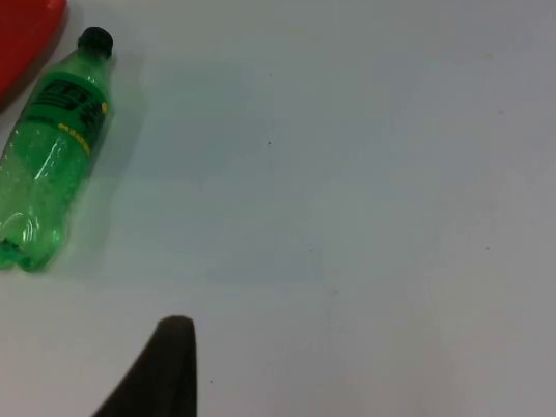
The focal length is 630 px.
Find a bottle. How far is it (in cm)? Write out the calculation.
Pixel: (18, 219)
Edges: (12, 130), (89, 169)
Apparent size = sqrt((89 - 12)**2 + (169 - 130)**2) = 86 px
Real size ~ 6.3 cm
Distance = focal length * real size / apparent size = 630 * 6.3 / 86 = 46.2 cm
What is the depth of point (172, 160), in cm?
52.6
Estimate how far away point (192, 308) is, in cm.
43.7
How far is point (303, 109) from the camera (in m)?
0.559
